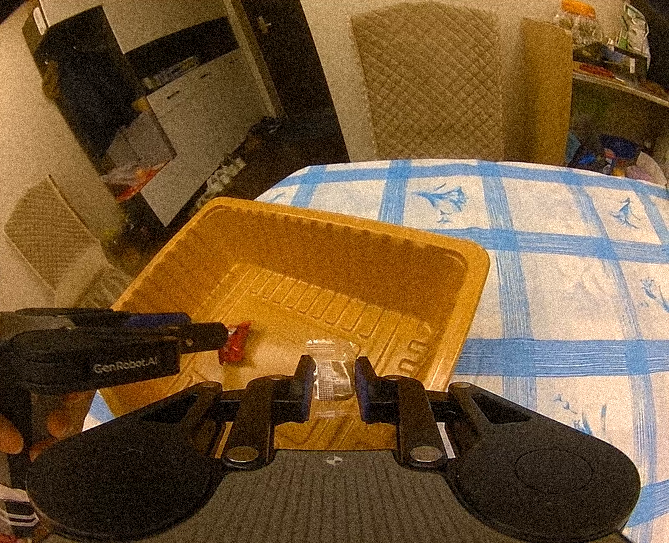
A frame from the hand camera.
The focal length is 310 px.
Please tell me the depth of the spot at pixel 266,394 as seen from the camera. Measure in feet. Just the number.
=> 0.3
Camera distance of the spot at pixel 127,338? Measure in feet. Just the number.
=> 0.4
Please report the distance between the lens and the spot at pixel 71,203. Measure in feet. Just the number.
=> 4.5
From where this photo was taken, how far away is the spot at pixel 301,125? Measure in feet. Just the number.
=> 8.4
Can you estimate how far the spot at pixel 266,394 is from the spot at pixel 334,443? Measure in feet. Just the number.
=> 0.4
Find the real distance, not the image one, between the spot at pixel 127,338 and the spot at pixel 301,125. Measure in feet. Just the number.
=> 9.4
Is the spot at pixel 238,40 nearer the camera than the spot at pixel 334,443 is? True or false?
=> false
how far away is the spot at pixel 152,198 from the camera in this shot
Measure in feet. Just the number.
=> 5.5
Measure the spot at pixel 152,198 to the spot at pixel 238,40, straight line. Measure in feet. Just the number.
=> 5.6
